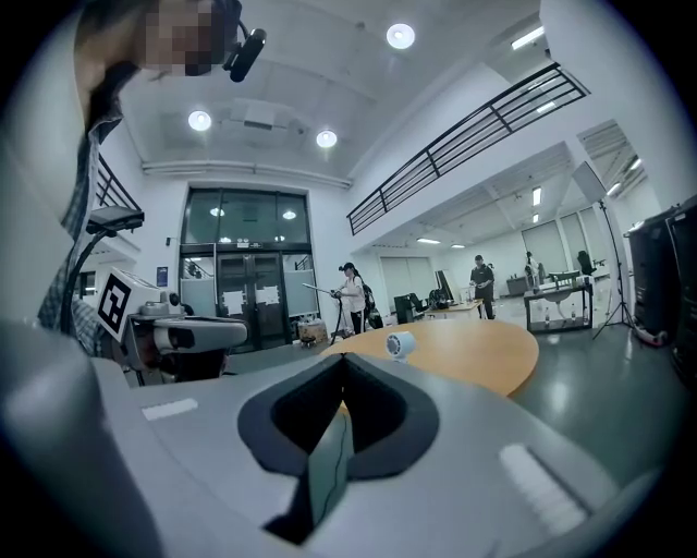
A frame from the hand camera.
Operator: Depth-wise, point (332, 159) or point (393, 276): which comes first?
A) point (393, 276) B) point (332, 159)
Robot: B
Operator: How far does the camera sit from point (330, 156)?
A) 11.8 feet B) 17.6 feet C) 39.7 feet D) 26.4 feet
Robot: A
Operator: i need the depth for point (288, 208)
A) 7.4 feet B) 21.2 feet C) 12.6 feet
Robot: C
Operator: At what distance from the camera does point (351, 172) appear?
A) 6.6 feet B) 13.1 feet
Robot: B
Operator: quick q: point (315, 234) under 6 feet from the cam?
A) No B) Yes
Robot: A
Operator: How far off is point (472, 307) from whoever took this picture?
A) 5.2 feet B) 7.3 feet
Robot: B
